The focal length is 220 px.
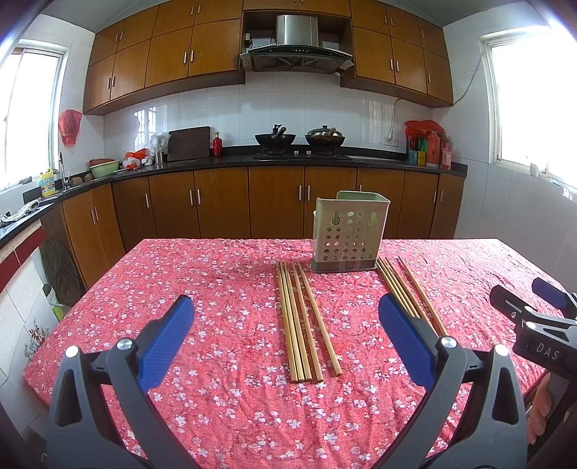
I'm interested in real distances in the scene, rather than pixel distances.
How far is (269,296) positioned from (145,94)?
2.097 metres

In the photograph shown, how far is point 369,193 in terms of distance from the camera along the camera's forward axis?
1.338 feet

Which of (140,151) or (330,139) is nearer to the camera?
(330,139)

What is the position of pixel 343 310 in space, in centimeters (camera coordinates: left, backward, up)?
(-8.4, -31.4, -11.2)

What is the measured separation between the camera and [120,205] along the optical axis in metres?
1.392

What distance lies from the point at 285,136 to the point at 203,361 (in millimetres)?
1537

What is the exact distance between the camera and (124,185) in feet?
4.382

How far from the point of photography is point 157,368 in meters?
0.065

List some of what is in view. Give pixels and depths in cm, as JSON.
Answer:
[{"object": "pale green perforated utensil holder", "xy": [348, 232], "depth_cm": 38.1}, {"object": "red floral cloth", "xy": [216, 289], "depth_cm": 35.8}]

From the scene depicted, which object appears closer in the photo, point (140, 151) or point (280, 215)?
point (280, 215)

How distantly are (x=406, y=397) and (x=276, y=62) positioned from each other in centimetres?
202.5

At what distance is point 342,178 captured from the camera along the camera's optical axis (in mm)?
1479

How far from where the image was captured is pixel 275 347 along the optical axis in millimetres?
251

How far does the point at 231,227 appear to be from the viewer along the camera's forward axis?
1552 millimetres

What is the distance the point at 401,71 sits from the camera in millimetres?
1339

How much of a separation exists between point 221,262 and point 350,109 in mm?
1979

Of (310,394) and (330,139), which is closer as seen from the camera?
(310,394)

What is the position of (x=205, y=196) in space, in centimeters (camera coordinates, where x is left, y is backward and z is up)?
(57.1, -144.1, 27.3)
